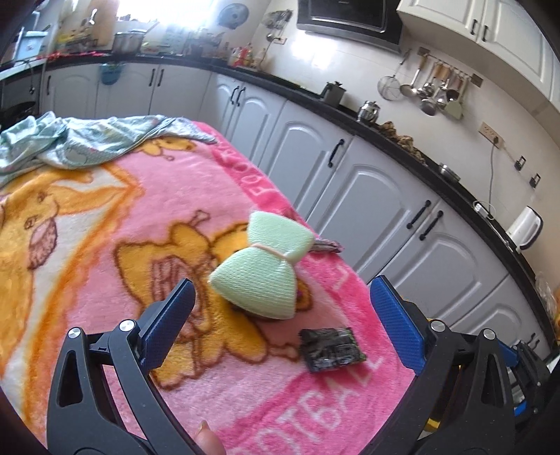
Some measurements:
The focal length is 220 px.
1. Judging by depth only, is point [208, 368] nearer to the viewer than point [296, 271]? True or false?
true
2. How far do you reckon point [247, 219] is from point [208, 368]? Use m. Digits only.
0.214
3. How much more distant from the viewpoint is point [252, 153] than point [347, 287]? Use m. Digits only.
0.866
